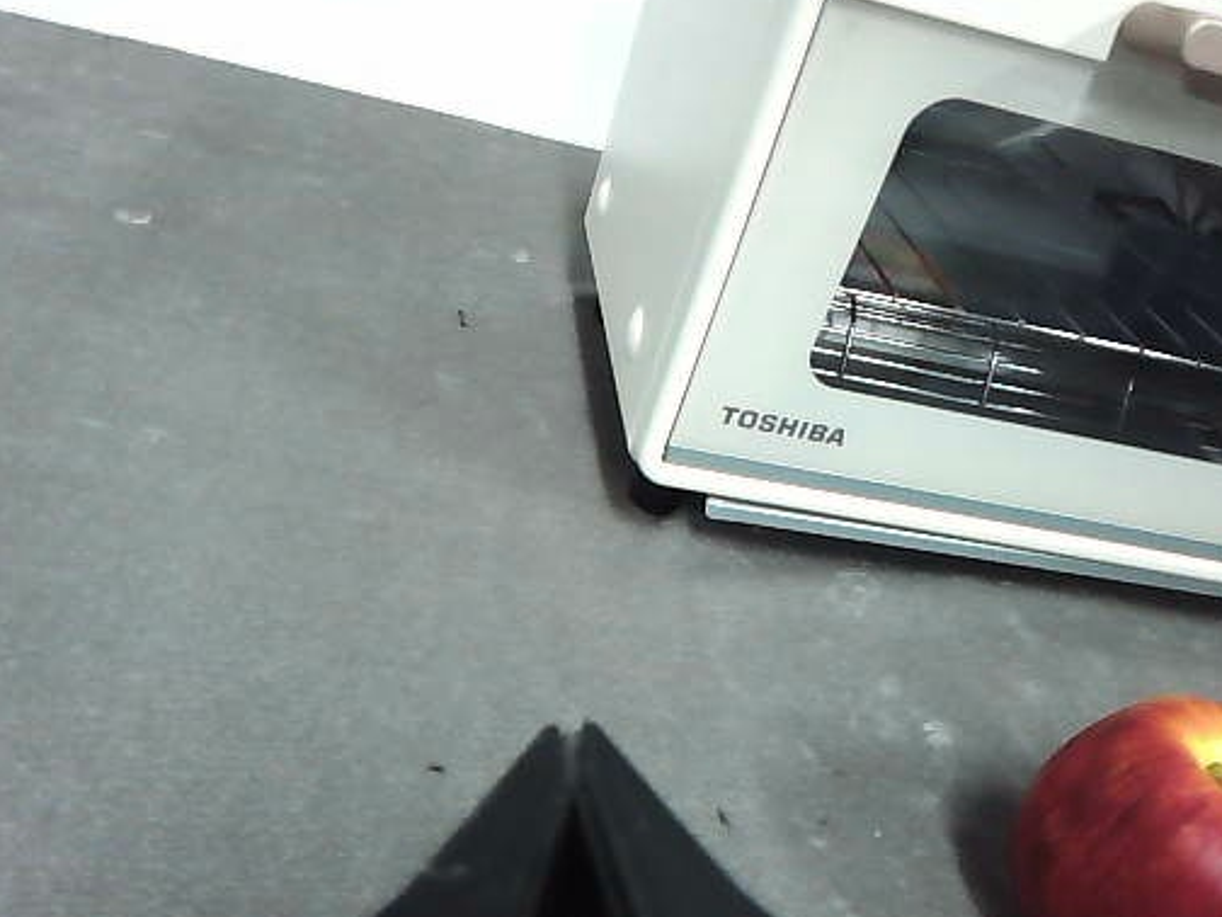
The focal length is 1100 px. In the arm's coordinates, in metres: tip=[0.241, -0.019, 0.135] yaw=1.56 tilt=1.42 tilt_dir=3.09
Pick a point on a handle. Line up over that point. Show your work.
Handle: at (1220, 49)
Spot straight below the gripper: below the picture
Offset right in the picture ≈ 0.134 m
Offset up in the picture ≈ 0.179 m
Picture right, in the arm's axes = (cos(yaw), sin(yaw)) = (cos(1.56), sin(1.56)) = (0.011, 1.000)
Picture up, in the arm's axes = (-sin(yaw), cos(yaw)) = (-1.000, 0.011)
Move = offset right × picture right + offset up × picture up = 0.134 × (0.011, 1.000) + 0.179 × (-1.000, 0.011) = (-0.178, 0.136) m
Target = tip + move = (0.241, -0.019) + (-0.178, 0.136) = (0.063, 0.117) m
Distance to move = √((-0.178)² + 0.136²) = 0.224 m
Lined up before moving (within 0.02 m)? 0.224 ≥ 0.02, so no
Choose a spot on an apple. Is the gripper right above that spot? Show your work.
Apple: at (1172, 833)
Spot straight below the gripper: below the picture
Offset right in the picture ≈ 0.143 m
Offset up in the picture ≈ 0.074 m
Picture right, in the arm's axes = (cos(yaw), sin(yaw)) = (cos(1.56), sin(1.56)) = (0.011, 1.000)
Picture up, in the arm's axes = (-sin(yaw), cos(yaw)) = (-1.000, 0.011)
Move = offset right × picture right + offset up × picture up = 0.143 × (0.011, 1.000) + 0.074 × (-1.000, 0.011) = (-0.072, 0.144) m
Target = tip + move = (0.241, -0.019) + (-0.072, 0.144) = (0.169, 0.125) m
Distance to move = √((-0.072)² + 0.144²) = 0.161 m
Lined up (within 0.02 m)? 0.161 ≥ 0.02, so no
